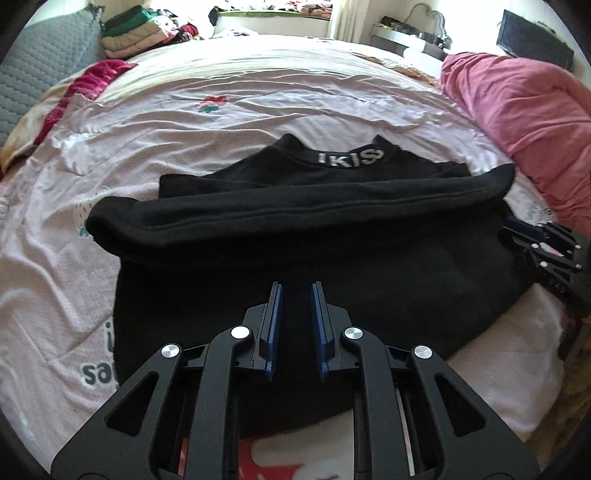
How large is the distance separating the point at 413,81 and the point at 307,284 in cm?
94.1

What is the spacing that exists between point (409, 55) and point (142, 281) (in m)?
2.86

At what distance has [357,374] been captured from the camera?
0.204 feet

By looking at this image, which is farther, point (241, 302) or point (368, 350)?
point (241, 302)

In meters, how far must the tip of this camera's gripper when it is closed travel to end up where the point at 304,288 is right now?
0.01

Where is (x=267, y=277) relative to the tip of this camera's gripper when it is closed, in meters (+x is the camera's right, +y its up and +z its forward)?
(-0.017, 0.008, 0.013)

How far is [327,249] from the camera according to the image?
15.2 centimetres

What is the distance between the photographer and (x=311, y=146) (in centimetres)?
27.5

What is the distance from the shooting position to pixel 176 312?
127mm

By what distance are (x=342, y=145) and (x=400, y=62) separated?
1.15 m

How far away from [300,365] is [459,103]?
0.88 m

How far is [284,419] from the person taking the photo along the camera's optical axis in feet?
0.33

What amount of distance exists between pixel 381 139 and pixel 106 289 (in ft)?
1.17

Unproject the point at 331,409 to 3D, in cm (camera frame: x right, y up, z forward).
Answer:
(2.2, -10.7, 10.8)

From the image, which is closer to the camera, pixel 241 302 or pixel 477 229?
pixel 241 302

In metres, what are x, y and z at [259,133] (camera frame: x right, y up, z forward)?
(-0.046, 0.131, 0.268)

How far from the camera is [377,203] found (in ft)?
0.52

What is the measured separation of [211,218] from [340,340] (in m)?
0.10

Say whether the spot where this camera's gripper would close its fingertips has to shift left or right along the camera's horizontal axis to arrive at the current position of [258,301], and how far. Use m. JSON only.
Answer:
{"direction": "left", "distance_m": 0.022}

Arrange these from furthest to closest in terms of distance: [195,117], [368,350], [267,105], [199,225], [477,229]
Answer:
[267,105], [195,117], [477,229], [199,225], [368,350]

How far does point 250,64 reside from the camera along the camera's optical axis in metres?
0.52

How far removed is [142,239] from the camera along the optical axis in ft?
0.37

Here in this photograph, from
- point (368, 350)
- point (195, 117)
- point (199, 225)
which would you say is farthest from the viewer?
point (195, 117)

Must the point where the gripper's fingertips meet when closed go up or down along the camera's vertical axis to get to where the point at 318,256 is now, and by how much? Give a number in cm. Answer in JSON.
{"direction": "up", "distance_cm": 2.1}

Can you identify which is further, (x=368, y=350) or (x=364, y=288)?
(x=364, y=288)

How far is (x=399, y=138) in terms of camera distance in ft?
1.05

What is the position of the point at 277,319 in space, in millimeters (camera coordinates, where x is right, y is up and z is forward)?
(-7, -37, 95)
